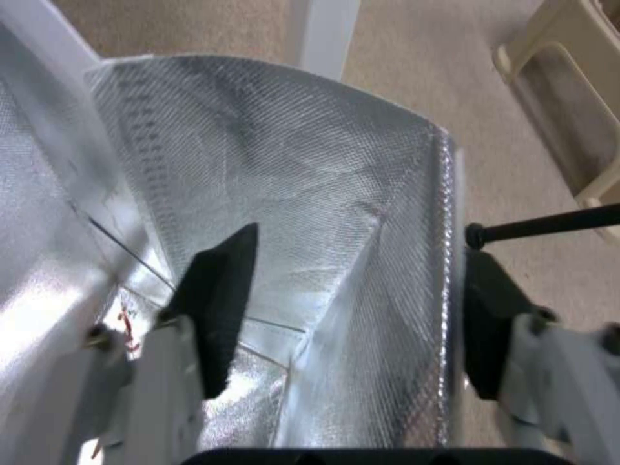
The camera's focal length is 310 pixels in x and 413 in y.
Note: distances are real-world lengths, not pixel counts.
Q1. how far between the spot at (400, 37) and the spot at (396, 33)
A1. 1.3 centimeters

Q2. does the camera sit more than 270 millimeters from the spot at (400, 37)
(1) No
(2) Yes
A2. (2)

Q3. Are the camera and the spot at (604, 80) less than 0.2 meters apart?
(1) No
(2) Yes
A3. (1)

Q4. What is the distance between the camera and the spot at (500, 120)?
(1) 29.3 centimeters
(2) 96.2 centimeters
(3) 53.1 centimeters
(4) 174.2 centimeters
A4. (3)

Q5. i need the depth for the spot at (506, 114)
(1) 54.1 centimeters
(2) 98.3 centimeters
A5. (1)

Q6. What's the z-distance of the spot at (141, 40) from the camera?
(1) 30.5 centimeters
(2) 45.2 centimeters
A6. (2)

